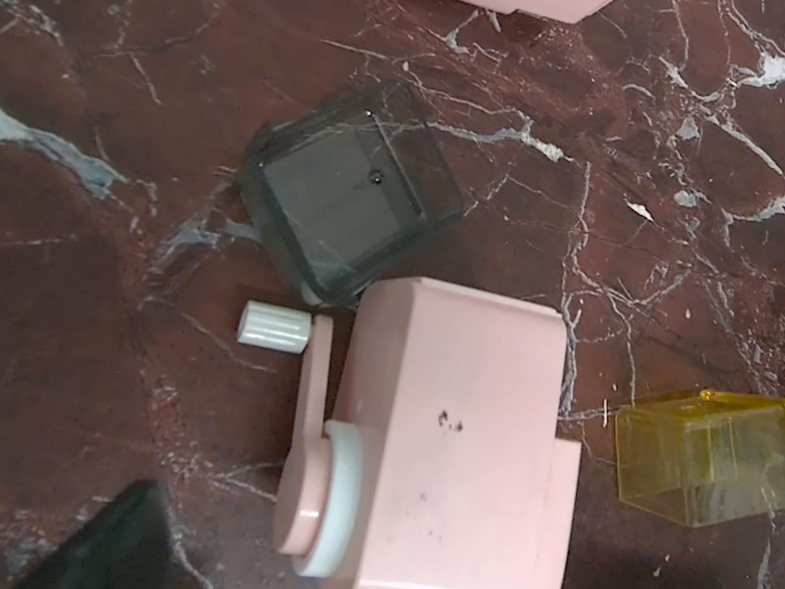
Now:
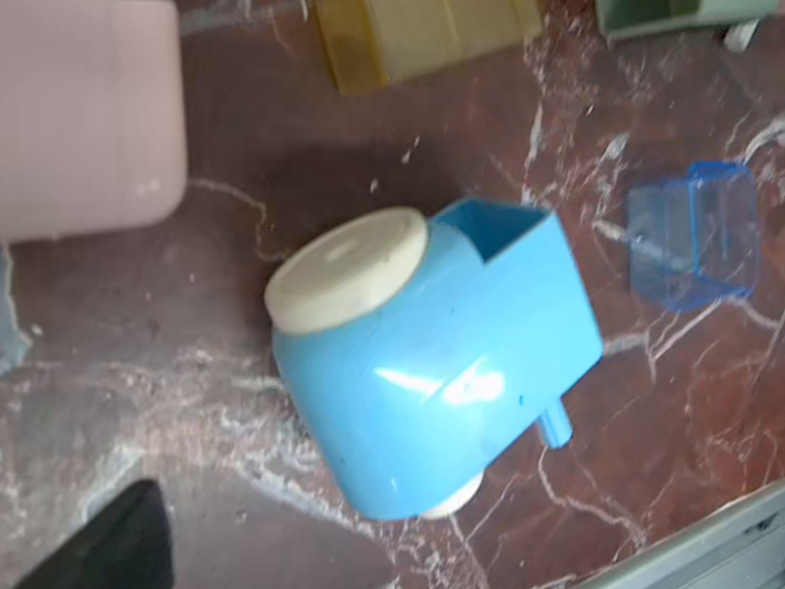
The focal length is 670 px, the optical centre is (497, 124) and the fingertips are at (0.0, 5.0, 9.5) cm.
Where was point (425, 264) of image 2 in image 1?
out of view
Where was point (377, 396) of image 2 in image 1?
out of view
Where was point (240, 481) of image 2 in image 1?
out of view
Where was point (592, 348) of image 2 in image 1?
out of view
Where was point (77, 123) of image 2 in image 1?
[515, 538]
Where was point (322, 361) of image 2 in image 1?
out of view
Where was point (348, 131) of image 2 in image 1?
[618, 536]
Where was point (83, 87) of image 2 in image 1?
[525, 511]
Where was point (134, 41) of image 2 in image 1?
[560, 479]
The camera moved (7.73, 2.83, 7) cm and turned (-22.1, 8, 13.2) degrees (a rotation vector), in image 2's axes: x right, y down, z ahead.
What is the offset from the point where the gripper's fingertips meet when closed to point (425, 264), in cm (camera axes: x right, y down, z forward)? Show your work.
In image 1: out of view, so can't triangulate
Depth ≈ 18.1 cm
Right of the camera ≈ -2.0 cm
Down from the camera ≈ 3.6 cm
From the fingertips = (right, down, depth) − fingertips = (-2.0, 3.6, 18.1) − (0.0, 5.0, 9.5) = (-2.0, -1.4, 8.6) cm
Is that point where the fingertips would close? no
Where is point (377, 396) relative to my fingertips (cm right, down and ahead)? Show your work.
In image 1: out of view, so can't triangulate
Depth ≈ 17.0 cm
Right of the camera ≈ -3.0 cm
Down from the camera ≈ 6.5 cm
From the fingertips = (right, down, depth) − fingertips = (-3.0, 6.5, 17.0) − (0.0, 5.0, 9.5) = (-3.0, 1.5, 7.5) cm
Is that point where the fingertips would close? no
